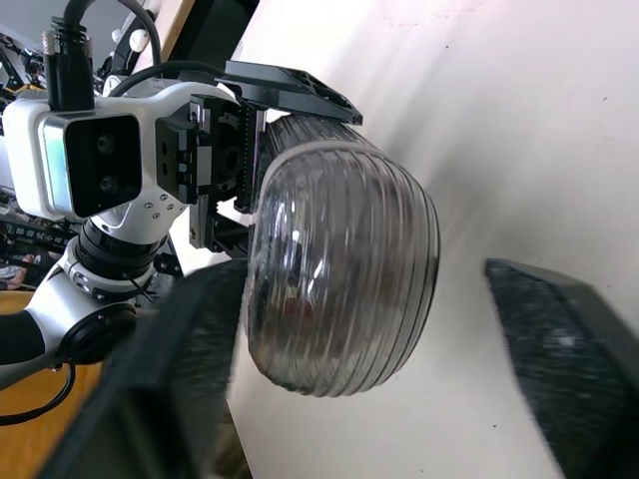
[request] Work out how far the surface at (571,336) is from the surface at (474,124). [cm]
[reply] 18.1 cm
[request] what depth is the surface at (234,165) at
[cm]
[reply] 19.0 cm
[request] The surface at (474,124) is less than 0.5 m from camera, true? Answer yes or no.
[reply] yes
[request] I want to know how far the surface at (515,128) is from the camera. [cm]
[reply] 20.0 cm
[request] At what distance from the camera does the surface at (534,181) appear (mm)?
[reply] 182 mm
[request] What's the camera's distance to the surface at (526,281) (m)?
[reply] 0.081 m
